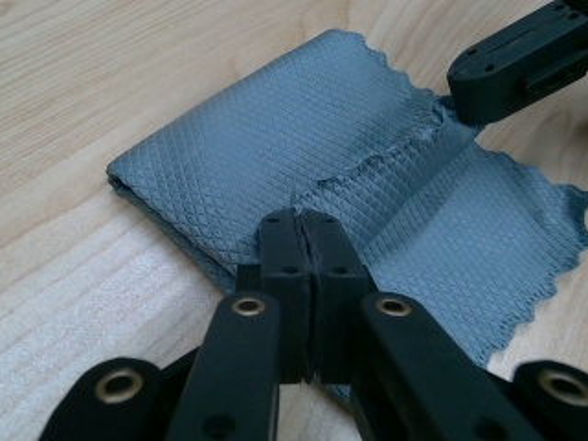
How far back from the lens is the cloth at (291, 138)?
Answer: The cloth at (291, 138) sits 13.2 centimetres from the camera.
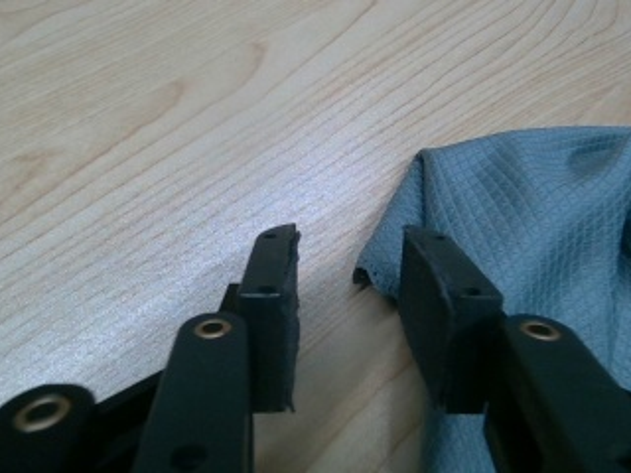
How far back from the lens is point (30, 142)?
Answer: Point (30, 142) sits 12.5 centimetres from the camera.
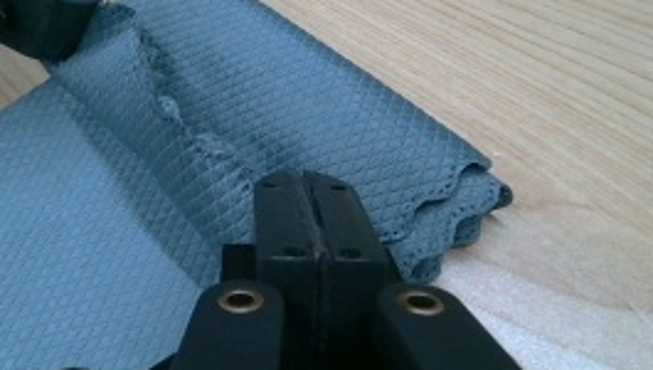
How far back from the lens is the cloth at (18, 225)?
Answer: The cloth at (18, 225) sits 13.6 centimetres from the camera.
